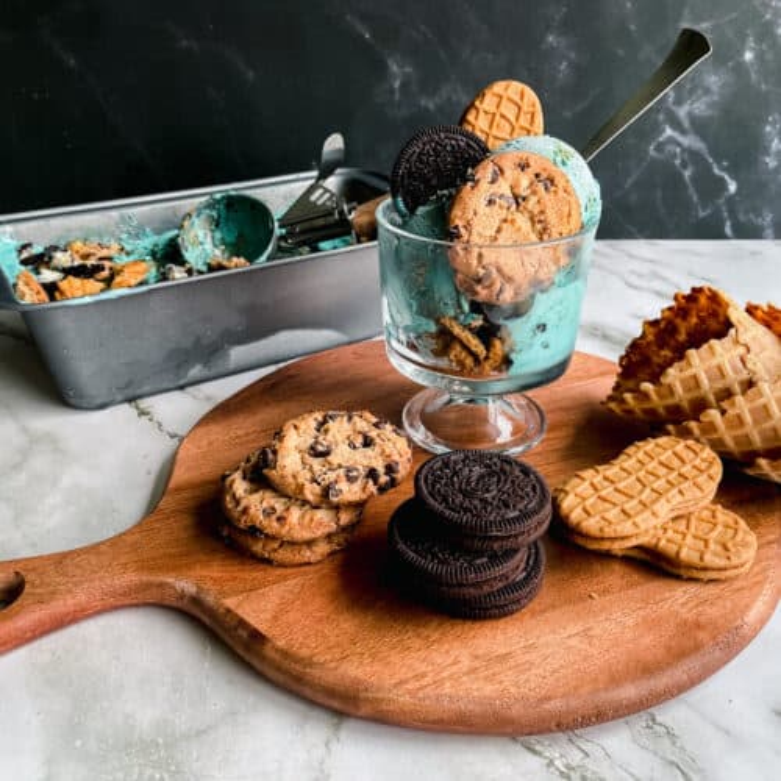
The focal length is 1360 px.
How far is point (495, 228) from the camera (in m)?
0.482
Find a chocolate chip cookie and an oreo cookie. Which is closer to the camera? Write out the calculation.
Chocolate chip cookie: at (509, 224), depth ≈ 48.3 cm
Oreo cookie: at (480, 592), depth ≈ 43.5 cm
Compare the depths: 43.5 < 48.3
Closer to the camera: oreo cookie
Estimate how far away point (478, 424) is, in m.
0.560
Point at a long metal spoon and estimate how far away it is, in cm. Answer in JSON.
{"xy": [653, 88], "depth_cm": 54.9}
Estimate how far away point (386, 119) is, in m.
0.721
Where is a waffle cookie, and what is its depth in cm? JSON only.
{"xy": [692, 545], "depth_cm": 45.8}
